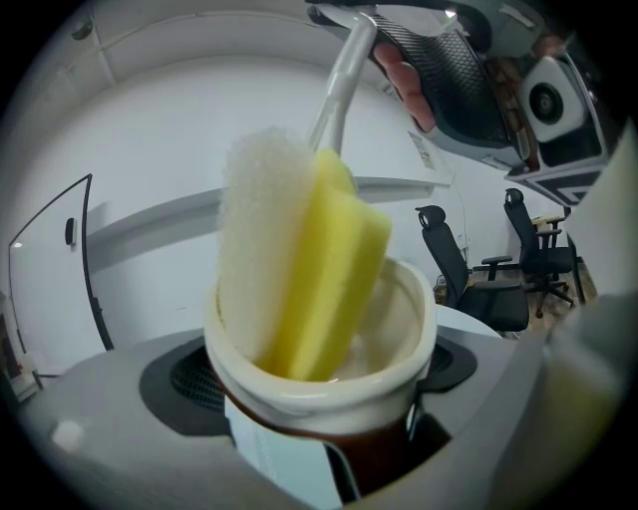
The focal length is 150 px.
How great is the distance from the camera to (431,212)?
3.086 ft

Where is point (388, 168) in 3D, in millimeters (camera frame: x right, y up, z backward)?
(643, 781, -1240)

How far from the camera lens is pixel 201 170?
63.0 centimetres

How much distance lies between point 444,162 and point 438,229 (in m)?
2.271

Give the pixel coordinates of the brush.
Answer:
[309,279]

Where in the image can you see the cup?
(399, 313)

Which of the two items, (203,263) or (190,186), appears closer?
(190,186)

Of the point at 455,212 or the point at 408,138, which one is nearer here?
the point at 408,138

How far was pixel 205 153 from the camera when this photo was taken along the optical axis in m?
0.639

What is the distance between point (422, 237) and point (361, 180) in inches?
41.31

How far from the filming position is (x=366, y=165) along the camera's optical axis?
44.08 inches

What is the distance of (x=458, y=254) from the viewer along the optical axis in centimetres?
95.3

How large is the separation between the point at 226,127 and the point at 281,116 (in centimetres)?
40.4

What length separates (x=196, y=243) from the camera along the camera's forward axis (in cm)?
73.7

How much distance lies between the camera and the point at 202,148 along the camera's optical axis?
631 mm

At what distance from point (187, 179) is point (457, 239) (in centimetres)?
315.5

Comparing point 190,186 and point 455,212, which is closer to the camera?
point 190,186

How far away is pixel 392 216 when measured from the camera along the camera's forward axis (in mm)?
1390

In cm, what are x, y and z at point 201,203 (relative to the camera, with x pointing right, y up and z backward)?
(-68.1, 27.8, -71.8)
